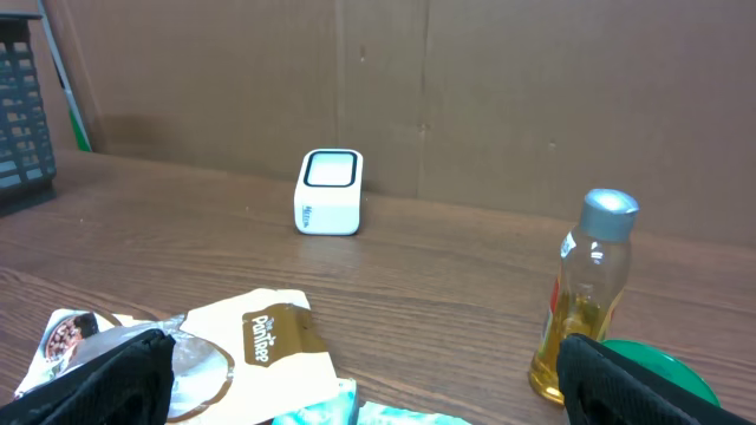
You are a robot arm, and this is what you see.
How far must I push the gripper forward so the fingertips line up with the PanTree pouch @ (253, 366), in mm? Tell me briefly.
The PanTree pouch @ (253, 366): 141 millimetres.
how far to strafe and how far to raise or lower to aim at the PanTree pouch @ (253, 366)
Give it in mm. Answer in a sentence.
The offset is 93 millimetres left and 157 millimetres down.
